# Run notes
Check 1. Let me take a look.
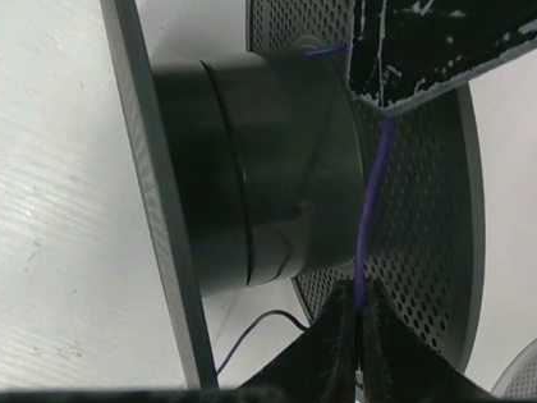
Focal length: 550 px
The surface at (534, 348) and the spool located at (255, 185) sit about 295 mm from each other.
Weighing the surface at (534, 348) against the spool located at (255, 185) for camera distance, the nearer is the spool located at (255, 185).
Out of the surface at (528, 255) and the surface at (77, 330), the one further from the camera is the surface at (528, 255).
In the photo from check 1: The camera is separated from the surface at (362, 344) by 101 mm.
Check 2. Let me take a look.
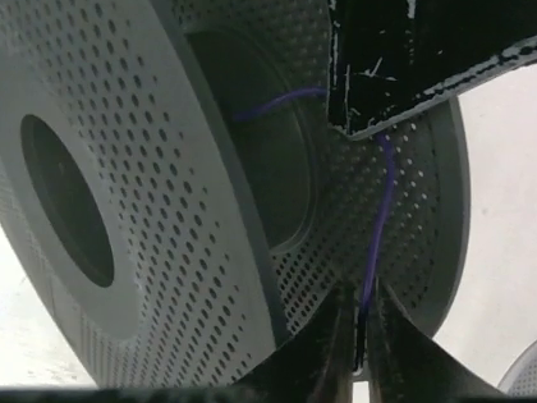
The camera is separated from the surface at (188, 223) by 116 mm.
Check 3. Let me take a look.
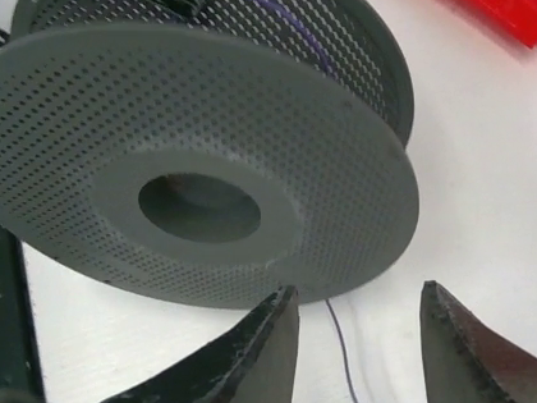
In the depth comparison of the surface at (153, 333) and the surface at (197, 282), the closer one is the surface at (197, 282).
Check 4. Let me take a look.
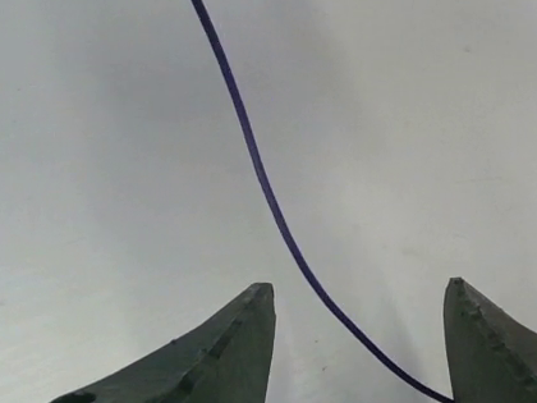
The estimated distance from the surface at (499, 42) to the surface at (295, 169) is 135 mm.
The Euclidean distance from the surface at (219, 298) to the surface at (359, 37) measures 154 mm.
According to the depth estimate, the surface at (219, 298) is 234 mm from the camera.
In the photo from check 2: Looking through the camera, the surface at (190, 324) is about 134 mm away.
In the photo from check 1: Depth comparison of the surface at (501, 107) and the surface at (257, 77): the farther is the surface at (501, 107).
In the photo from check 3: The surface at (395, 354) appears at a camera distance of 349 mm.
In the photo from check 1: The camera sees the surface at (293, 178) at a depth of 167 mm.
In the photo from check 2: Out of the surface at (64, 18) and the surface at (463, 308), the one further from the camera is the surface at (463, 308).
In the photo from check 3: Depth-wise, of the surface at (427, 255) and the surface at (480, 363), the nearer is the surface at (480, 363).
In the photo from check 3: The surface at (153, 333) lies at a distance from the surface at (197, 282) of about 92 mm.
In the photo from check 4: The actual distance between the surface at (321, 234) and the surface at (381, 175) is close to 41 mm.
